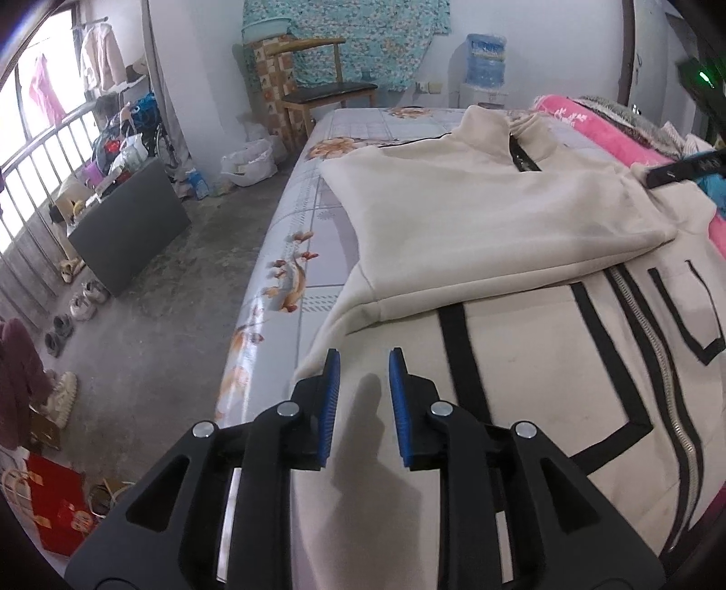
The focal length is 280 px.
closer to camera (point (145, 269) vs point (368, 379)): point (368, 379)
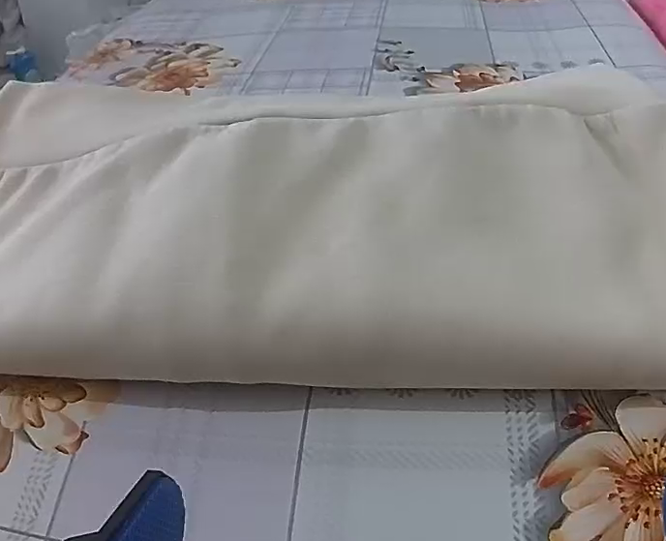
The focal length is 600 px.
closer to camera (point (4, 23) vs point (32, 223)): point (32, 223)
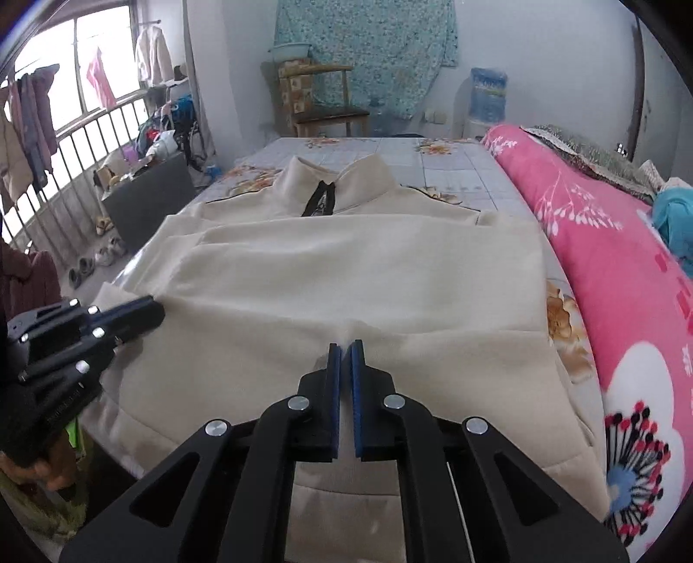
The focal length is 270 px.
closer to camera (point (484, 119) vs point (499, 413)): point (499, 413)
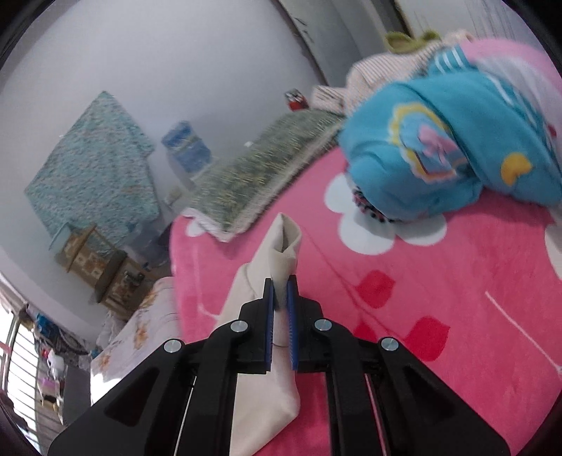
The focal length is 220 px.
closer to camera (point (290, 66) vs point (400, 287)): point (400, 287)
